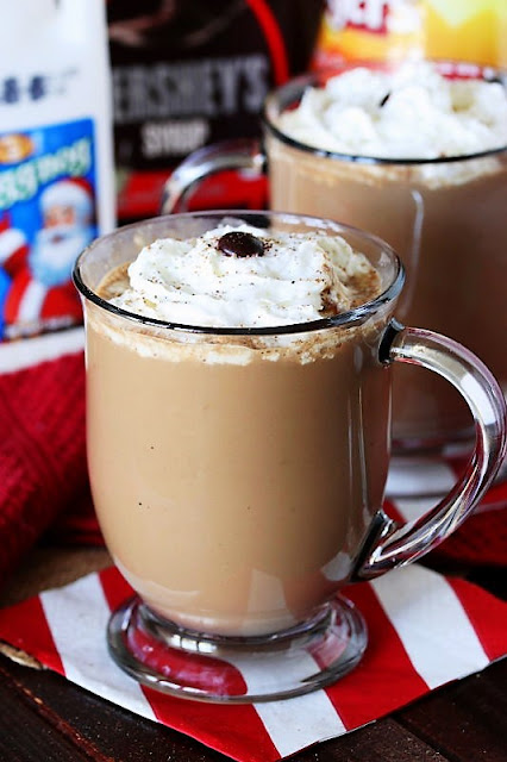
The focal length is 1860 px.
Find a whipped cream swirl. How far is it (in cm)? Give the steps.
Location: (246, 280)
Edge pixels: (111, 301), (377, 275)
Span in the image = √((377 - 111)² + (301 - 275)²) = 267 px
Real span ≈ 7.5 cm
Depth = focal length × real span / span in the image = 1860 × 7.5 / 267 = 52.2 cm
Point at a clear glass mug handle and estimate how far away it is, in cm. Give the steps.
Location: (210, 167)
Edge pixels: (162, 195), (260, 142)
Span in the image = √((260 - 162)² + (195 - 142)²) = 111 px
Real span ≈ 4.1 cm
Depth = focal length × real span / span in the image = 1860 × 4.1 / 111 = 68.7 cm
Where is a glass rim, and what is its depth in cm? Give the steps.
Location: (249, 331)
Edge pixels: (73, 274), (404, 281)
Span in the image = √((404 - 73)² + (281 - 274)²) = 331 px
Real span ≈ 9.0 cm
Depth = focal length × real span / span in the image = 1860 × 9.0 / 331 = 50.6 cm
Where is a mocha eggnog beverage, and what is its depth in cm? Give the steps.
Location: (237, 422)
Edge pixels: (226, 632), (244, 225)
Span in the image = √((244 - 226)² + (632 - 225)²) = 407 px
Real span ≈ 11.4 cm
Depth = focal length × real span / span in the image = 1860 × 11.4 / 407 = 52.1 cm
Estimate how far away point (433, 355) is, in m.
0.516
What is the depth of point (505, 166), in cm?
62.5
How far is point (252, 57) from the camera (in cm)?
81.4
